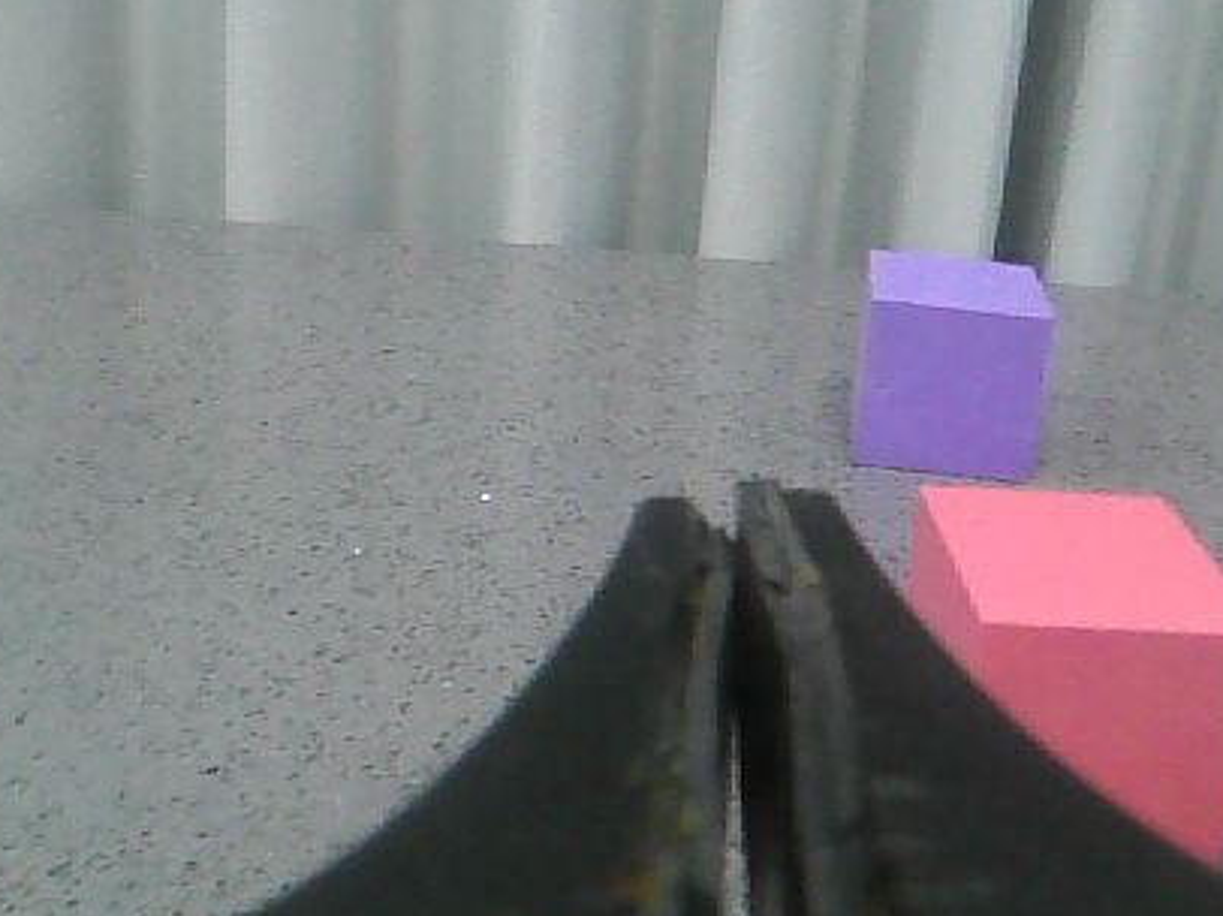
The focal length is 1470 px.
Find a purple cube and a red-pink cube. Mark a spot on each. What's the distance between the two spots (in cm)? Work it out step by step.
Purple cube: pixel (950, 396), depth ~ 49.5 cm
Red-pink cube: pixel (1082, 607), depth ~ 30.2 cm
Difference in the image plane ~ 2.5 cm
Depth difference = 49.5 - 30.2 = 19.3 cm
Distance = sqrt(difference in the image plane**2 + depth difference**2) = sqrt(2.5**2 + 19.3**2) = 19.5 cm
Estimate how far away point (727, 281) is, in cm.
69.0
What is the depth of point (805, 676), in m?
0.085
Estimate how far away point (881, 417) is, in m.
0.498
